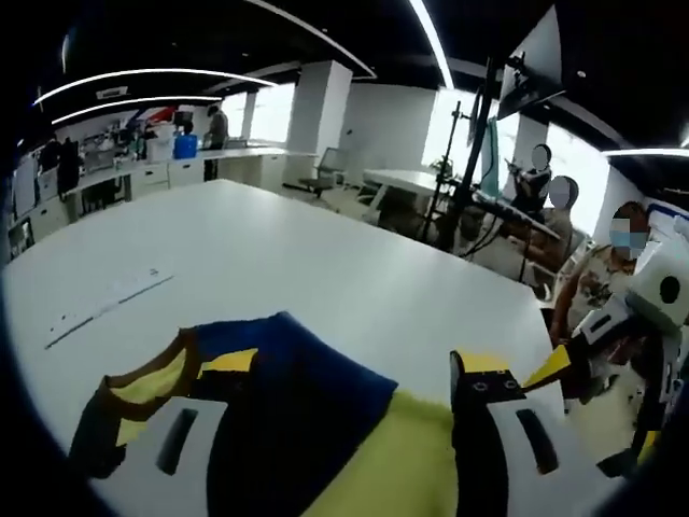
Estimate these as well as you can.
Tell me which of the point at <427, 119> and the point at <337, 359> is more distant from the lens.
the point at <427, 119>
Tell me the distance from the camera to the point at <244, 80>. Report lengths in m.
4.21 meters
Say the depth of the point at <323, 133>. Report lengths in m.
3.78 meters
Determine the distance from the point at <337, 359> to the point at <427, 119>. Report lengths in m.
4.92 meters
how far the point at <216, 130> from the point at <323, 133>
Report lengths in m.
2.06 meters
